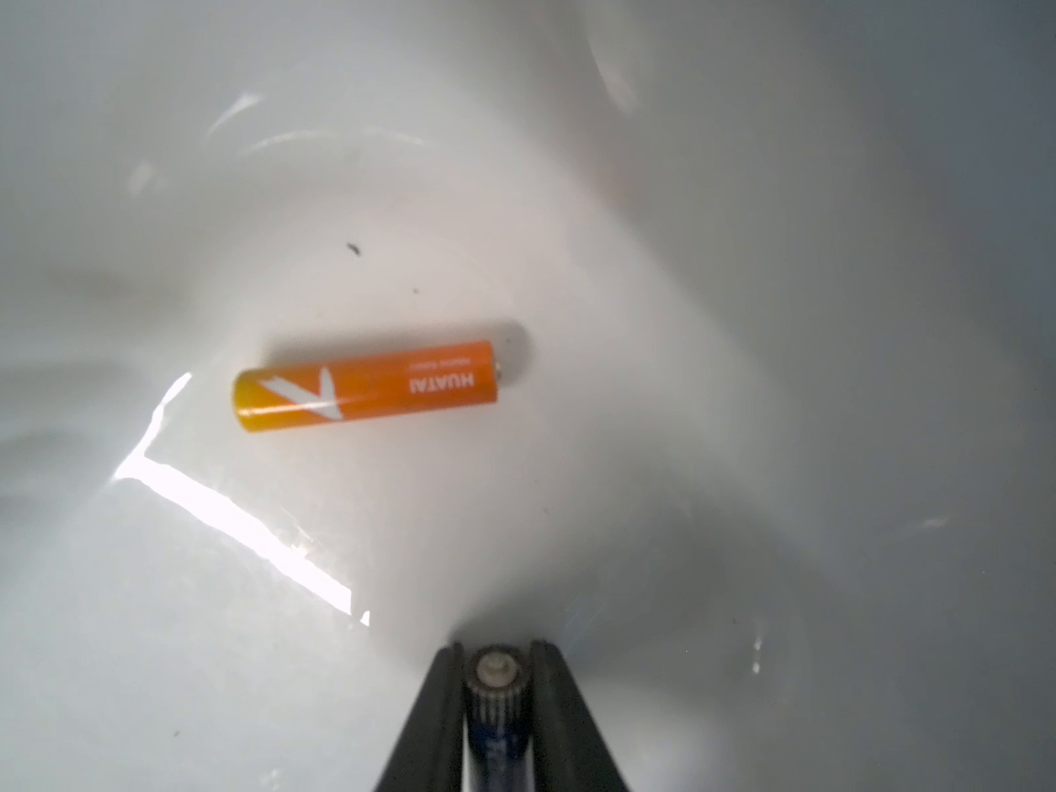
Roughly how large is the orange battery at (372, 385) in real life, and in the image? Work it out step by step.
Physical size: about 4.3 cm
Edge pixels: (234, 403), (497, 370)
Size in the image = sqrt((497 - 234)^2 + (403 - 370)^2) = 265 px
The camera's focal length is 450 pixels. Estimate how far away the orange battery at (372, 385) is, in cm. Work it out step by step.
Depth = focal length * physical size / size in the image = 450 * 4.3 / 265 = 7.3 cm
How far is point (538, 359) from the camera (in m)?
0.08
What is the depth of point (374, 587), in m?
0.09
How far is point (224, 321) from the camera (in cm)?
7.8
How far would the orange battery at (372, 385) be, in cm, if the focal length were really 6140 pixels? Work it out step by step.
Depth = focal length * physical size / size in the image = 6140 * 4.3 / 265 = 99.6 cm
